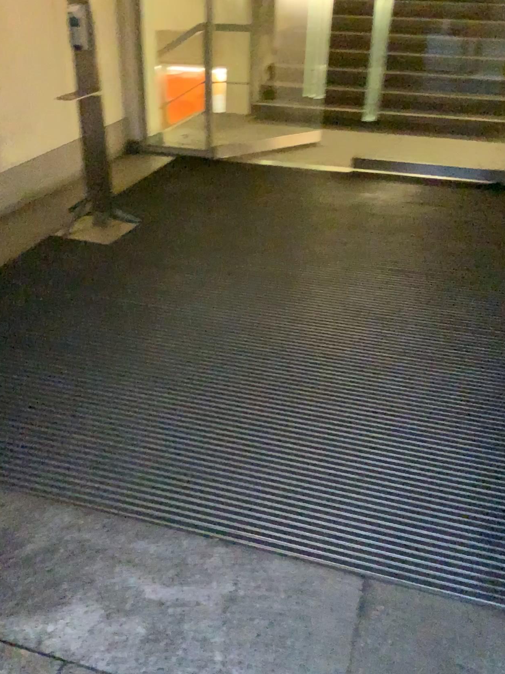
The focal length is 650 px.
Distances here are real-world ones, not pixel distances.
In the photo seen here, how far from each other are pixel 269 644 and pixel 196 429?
36.7 inches

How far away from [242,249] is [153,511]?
223 cm

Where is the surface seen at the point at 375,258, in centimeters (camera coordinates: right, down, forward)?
(74, -47, 388)

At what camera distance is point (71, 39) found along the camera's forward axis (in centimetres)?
385

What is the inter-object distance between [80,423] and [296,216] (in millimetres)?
2569

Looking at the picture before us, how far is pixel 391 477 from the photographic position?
2.20 m

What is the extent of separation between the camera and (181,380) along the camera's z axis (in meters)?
2.69

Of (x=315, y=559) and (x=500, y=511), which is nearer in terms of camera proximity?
(x=315, y=559)

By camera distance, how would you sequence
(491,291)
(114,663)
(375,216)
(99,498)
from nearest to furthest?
(114,663)
(99,498)
(491,291)
(375,216)

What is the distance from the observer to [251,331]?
121 inches

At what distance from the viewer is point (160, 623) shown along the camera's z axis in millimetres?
1667

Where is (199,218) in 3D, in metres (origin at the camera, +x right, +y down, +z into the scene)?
(-0.36, -0.80, 4.39)

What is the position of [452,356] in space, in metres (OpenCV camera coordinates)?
(0.90, 0.09, 2.91)

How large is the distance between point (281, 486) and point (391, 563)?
0.44 metres

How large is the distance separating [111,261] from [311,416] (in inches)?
69.8

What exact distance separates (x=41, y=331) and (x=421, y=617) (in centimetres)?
207

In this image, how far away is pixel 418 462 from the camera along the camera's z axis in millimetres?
2272

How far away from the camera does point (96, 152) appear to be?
4116 mm

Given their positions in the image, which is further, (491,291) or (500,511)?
(491,291)

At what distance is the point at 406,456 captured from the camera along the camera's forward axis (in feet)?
7.55

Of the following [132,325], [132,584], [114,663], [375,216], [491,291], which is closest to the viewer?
[114,663]

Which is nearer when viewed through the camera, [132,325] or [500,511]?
[500,511]

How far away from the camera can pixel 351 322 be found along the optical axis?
3167 millimetres
